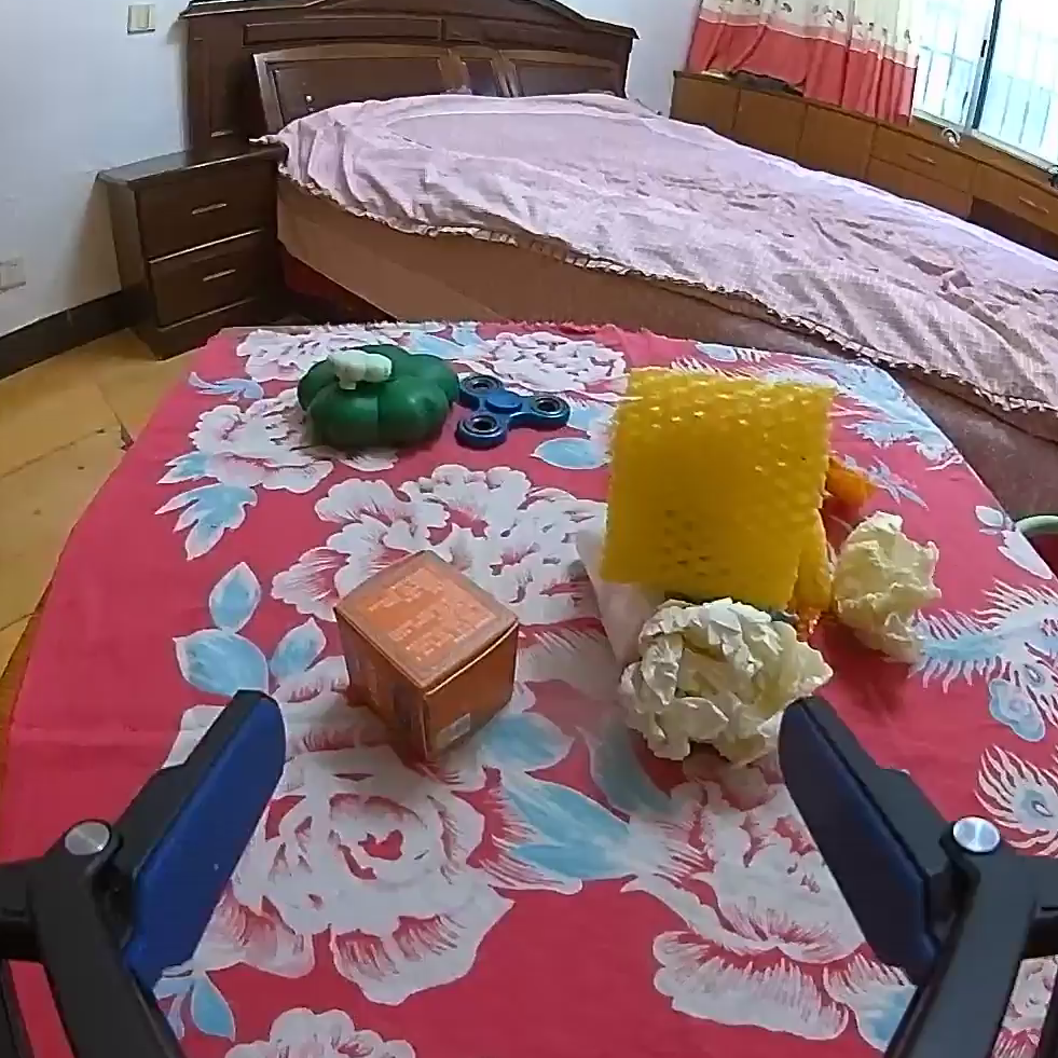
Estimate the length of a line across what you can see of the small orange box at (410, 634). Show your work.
Real size ≈ 6.6 cm
Endpoints: (362, 582), (490, 720)
Size in pixels = sqrt((490 - 362)^2 + (720 - 582)^2) = 188 px
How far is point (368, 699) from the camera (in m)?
0.230
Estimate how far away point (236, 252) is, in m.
1.548
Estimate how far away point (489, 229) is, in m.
1.134
